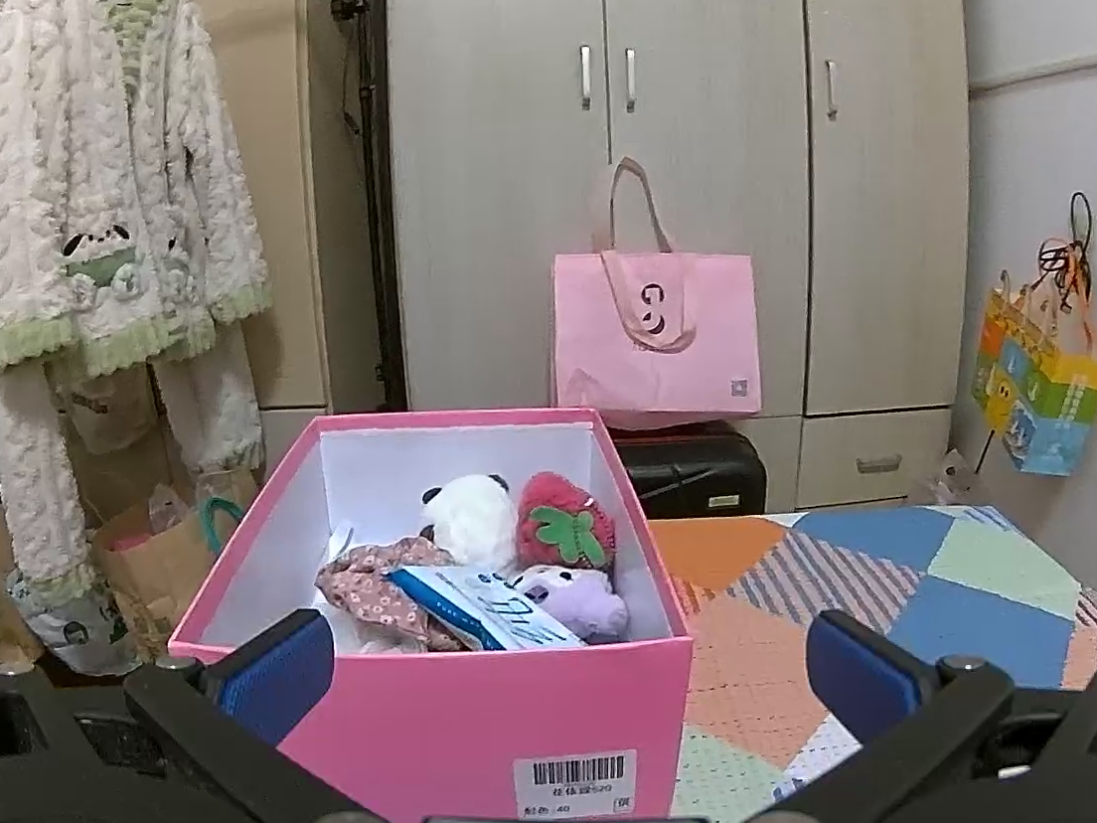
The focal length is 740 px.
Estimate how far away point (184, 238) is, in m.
1.01
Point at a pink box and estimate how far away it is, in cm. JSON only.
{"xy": [445, 726], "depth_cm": 26.2}
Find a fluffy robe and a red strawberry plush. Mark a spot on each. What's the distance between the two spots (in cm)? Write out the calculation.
Fluffy robe: at (97, 229), depth: about 79.8 cm
Red strawberry plush: at (561, 517), depth: about 43.1 cm
Difference in the image plane: about 68.2 cm
Depth difference = 79.8 - 43.1 = 36.7 cm
Total distance = sqrt(difference in the image plane^2 + depth difference^2) = sqrt(68.2^2 + 36.7^2) = 77.4 cm
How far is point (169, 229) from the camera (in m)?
0.97
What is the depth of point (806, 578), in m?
0.50
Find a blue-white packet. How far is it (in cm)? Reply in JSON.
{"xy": [485, 611], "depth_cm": 36.2}
